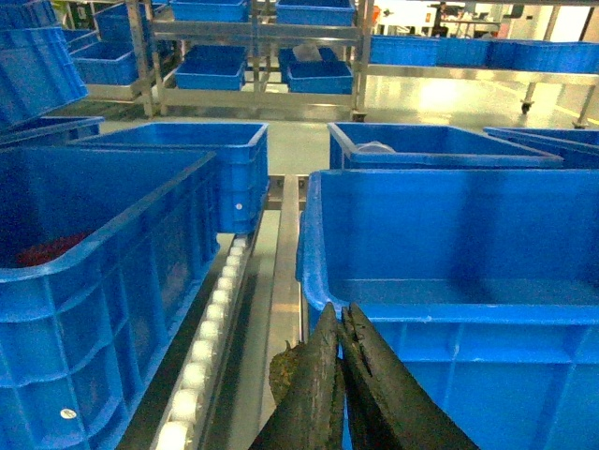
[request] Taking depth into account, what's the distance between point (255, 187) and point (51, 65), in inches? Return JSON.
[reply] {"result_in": 21.4}
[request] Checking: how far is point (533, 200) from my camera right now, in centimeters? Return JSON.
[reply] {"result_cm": 49.3}
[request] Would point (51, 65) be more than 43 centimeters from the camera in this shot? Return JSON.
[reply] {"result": true}
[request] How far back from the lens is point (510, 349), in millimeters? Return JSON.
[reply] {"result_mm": 198}
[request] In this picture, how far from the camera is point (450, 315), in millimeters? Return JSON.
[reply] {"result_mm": 187}
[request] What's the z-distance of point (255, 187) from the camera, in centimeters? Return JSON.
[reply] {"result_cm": 70.7}
